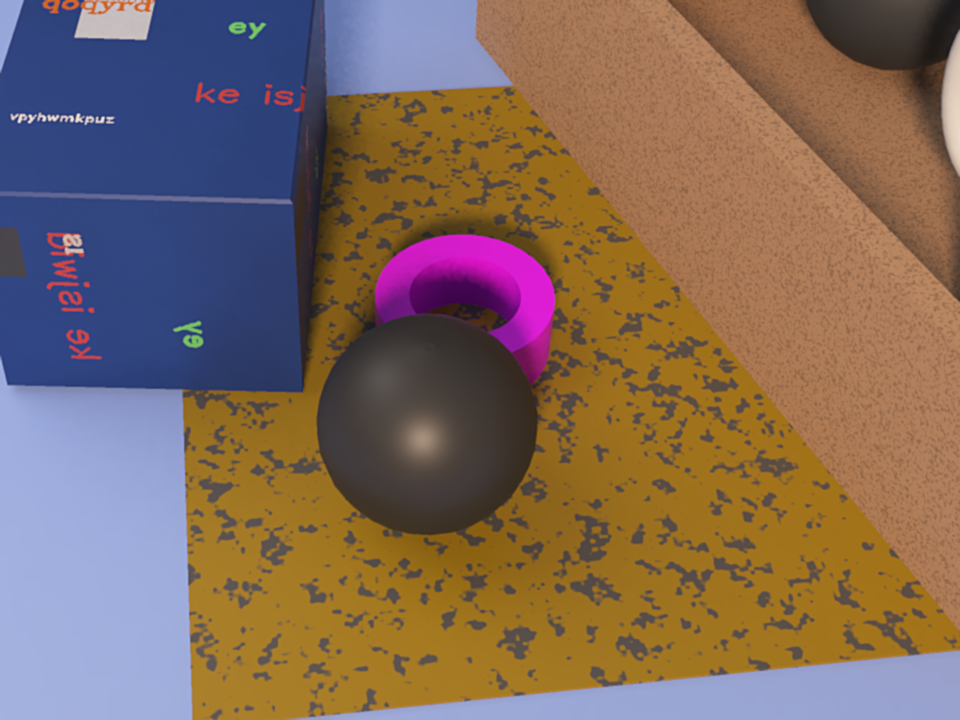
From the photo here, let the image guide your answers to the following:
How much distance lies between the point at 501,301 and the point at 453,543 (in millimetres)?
87

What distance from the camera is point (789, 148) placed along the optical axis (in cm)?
43.7

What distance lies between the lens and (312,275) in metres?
0.498

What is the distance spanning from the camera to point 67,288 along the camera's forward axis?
440mm

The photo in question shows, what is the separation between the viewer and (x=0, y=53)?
0.576m

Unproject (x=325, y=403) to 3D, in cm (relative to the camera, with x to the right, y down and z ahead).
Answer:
(-3.9, 1.1, 41.5)

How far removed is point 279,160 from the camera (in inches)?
16.90

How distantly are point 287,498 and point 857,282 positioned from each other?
6.27 inches

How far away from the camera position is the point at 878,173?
0.544 metres

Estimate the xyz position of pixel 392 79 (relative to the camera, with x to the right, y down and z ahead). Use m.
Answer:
(-0.030, -0.097, 0.575)

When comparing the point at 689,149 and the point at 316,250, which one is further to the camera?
the point at 316,250

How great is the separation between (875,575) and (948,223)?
144 millimetres

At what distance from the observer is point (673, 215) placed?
0.497 m

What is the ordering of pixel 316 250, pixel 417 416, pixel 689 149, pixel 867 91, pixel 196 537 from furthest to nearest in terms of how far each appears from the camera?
pixel 867 91, pixel 316 250, pixel 689 149, pixel 196 537, pixel 417 416

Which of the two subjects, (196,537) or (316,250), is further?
(316,250)

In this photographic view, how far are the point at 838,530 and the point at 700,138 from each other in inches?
4.55

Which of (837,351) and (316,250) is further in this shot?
(316,250)

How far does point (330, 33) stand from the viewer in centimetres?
59.2

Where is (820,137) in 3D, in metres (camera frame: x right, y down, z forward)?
(0.114, -0.074, 0.556)

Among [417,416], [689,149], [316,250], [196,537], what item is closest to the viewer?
[417,416]

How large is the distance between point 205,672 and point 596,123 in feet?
0.716

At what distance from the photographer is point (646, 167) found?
0.503 metres
